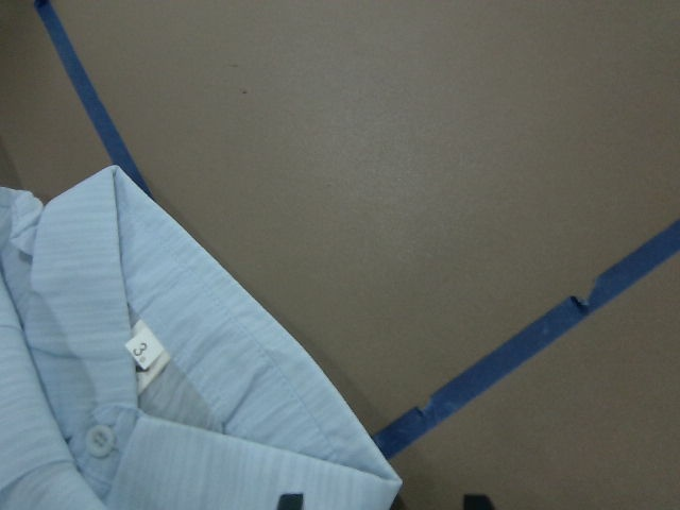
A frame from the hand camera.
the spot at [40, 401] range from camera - 202mm
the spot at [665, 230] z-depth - 196mm
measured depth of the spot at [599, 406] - 174mm
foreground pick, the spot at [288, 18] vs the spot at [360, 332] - the spot at [360, 332]
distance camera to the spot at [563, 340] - 185mm
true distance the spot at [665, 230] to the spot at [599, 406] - 78mm
